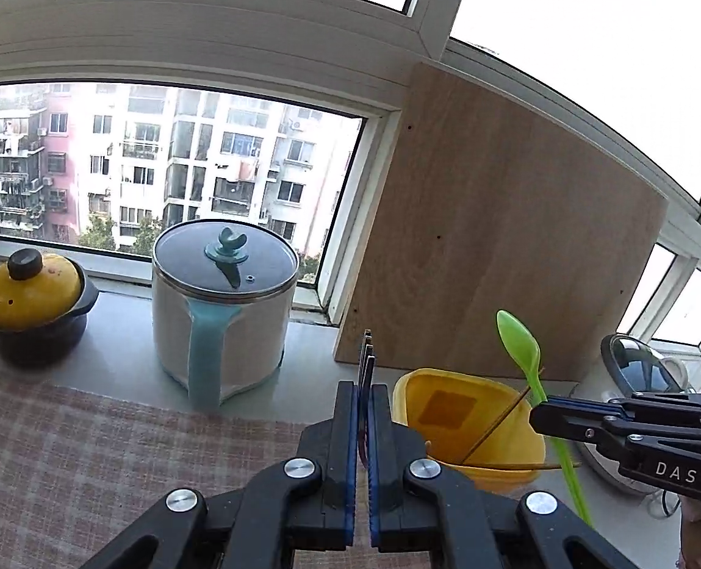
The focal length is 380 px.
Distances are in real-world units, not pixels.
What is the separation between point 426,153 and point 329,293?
27.1cm

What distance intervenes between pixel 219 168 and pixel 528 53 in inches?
19.76

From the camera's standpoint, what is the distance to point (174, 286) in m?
0.333

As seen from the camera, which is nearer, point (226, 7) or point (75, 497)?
point (75, 497)

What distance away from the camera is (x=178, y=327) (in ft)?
1.147

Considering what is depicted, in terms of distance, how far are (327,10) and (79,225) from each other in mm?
492

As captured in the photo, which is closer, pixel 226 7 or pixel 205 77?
pixel 226 7

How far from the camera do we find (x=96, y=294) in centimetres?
37.7

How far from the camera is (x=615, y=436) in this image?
5.30 inches

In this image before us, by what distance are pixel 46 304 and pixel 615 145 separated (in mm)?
901

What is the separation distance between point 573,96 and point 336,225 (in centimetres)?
46.6

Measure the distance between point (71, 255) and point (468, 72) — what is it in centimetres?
67.1

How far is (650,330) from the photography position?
81.1 centimetres

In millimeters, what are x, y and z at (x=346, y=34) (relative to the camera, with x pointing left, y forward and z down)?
(7, 365, -289)

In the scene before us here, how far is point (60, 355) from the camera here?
358 mm

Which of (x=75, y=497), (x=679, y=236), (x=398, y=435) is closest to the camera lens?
(x=398, y=435)

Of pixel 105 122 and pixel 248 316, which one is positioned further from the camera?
pixel 105 122

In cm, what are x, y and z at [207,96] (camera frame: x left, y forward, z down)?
(19.4, 43.6, -25.4)

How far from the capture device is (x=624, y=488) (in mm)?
391

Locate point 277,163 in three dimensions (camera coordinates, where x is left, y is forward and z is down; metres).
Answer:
(0.103, 0.510, -0.172)

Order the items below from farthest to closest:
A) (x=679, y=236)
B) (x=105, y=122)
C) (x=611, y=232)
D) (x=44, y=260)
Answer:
(x=679, y=236) → (x=611, y=232) → (x=105, y=122) → (x=44, y=260)

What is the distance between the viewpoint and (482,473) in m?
0.240

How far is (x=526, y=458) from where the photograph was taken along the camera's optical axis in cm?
29.6
